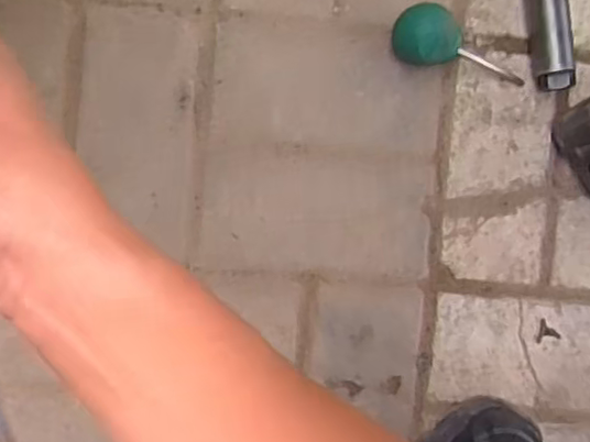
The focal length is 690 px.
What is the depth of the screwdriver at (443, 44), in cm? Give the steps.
Edges: (394, 54), (523, 79)
True size across the view ≈ 10.3 cm
Size in pixels = √((523 - 394)² + (79 - 54)²) = 131 px
Depth = focal length × true size / size in pixels = 690 × 10.3 / 131 = 54.3 cm
